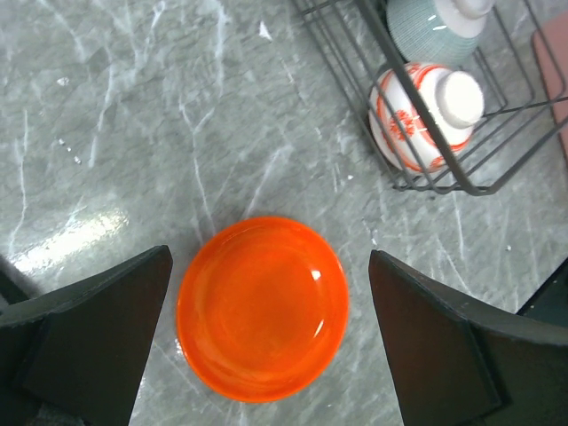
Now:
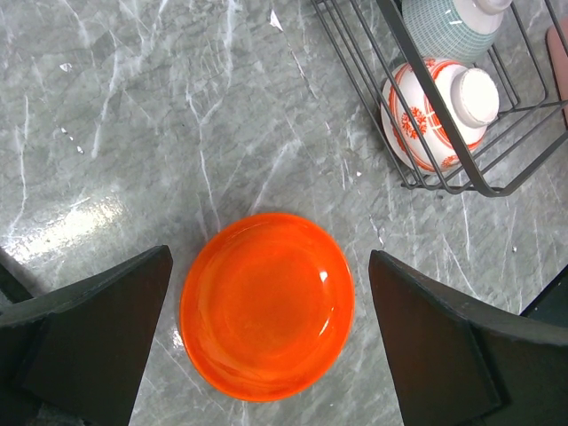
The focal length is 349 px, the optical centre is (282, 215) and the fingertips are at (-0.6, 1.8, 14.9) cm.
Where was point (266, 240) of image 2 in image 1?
[260, 244]
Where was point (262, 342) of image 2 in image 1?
[258, 343]
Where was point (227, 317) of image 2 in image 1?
[223, 320]
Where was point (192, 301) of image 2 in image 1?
[189, 304]
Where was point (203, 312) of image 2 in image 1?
[200, 315]
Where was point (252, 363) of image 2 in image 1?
[249, 364]
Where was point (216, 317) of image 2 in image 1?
[213, 320]
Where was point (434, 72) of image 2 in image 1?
[419, 76]
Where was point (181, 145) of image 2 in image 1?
[175, 153]
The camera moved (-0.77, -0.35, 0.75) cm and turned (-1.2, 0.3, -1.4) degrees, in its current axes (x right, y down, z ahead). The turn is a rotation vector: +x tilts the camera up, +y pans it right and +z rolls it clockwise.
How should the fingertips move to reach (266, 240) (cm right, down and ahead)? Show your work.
In image 1: (260, 244)
Lens distortion: small
Corrected for the turn = (260, 244) rotated by (1.2, -0.3, 1.4) degrees = (258, 236)
Shift in x = 258 − 266 = -8 px, too small to triangulate
Depth ≈ 29.0 cm
Right of the camera = (x − centre x) × depth / focal length = (266 − 282) × 29.0 / 349 = -1.3 cm
Down from the camera = (y − centre y) × depth / focal length = (240 − 215) × 29.0 / 349 = 2.1 cm
From the fingertips = (right, down, depth) − fingertips = (-1.3, 2.1, 29.0) − (-0.6, 1.8, 14.9) = (-0.7, 0.3, 14.1) cm
If I closed now, would that point be between the fingertips? no
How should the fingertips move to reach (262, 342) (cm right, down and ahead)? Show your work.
In image 1: (258, 343)
Lens distortion: small
Corrected for the turn = (258, 343) rotated by (1.2, -0.3, 1.4) degrees = (253, 334)
Shift in x = 253 − 262 = -9 px, too small to triangulate
Depth ≈ 28.7 cm
Right of the camera = (x − centre x) × depth / focal length = (262 − 282) × 28.7 / 349 = -1.6 cm
Down from the camera = (y − centre y) × depth / focal length = (342 − 215) × 28.7 / 349 = 10.4 cm
From the fingertips = (right, down, depth) − fingertips = (-1.6, 10.4, 28.7) − (-0.6, 1.8, 14.9) = (-1.0, 8.6, 13.8) cm
If I closed now, would that point be between the fingertips? no
